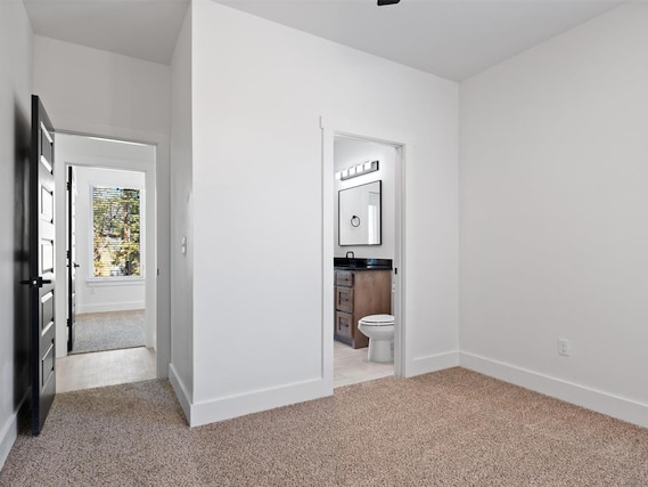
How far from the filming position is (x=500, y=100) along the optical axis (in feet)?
11.1

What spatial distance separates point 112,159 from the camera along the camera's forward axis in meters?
4.72

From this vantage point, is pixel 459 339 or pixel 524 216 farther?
pixel 459 339

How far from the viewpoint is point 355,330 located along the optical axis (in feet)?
14.5

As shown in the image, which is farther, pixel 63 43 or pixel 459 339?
pixel 459 339

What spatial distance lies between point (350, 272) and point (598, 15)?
297cm

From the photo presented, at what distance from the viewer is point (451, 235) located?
3.75 metres

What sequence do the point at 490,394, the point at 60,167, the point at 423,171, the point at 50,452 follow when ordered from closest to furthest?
the point at 50,452 < the point at 490,394 < the point at 423,171 < the point at 60,167

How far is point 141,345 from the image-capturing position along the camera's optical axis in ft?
15.6

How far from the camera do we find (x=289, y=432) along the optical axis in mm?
2383

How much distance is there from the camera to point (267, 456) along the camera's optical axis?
6.93 feet

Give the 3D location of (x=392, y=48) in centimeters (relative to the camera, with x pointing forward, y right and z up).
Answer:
(317, 53, 151)

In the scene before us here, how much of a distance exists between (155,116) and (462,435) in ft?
10.8

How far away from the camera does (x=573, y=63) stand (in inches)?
111

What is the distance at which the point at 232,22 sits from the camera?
269cm

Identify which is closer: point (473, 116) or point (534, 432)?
point (534, 432)

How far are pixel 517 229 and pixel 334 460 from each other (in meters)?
2.24

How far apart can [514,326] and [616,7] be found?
2.31 m

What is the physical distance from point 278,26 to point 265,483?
2760mm

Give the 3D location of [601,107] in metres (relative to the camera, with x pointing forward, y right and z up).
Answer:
(2.66, 1.85, 0.90)

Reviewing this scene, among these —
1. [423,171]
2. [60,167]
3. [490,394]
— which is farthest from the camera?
[60,167]

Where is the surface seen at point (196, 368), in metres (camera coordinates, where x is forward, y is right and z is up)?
(2.55, -0.78, -0.77)

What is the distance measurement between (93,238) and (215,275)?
5.52 meters
